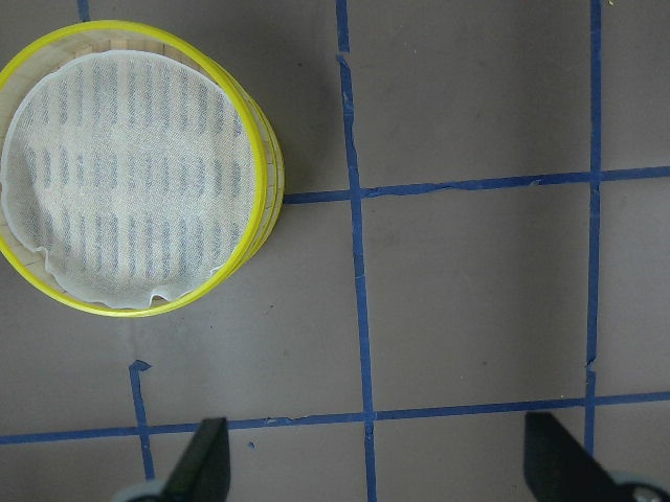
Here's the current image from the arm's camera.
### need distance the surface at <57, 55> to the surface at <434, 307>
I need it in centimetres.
39.2 centimetres

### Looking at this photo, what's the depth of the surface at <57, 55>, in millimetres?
358 millimetres

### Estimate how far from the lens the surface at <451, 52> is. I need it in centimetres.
45.3 centimetres

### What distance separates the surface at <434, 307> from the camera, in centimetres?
49.6 centimetres

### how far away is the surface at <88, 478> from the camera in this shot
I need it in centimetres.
53.4 centimetres

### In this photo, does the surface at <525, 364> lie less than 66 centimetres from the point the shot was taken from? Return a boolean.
True

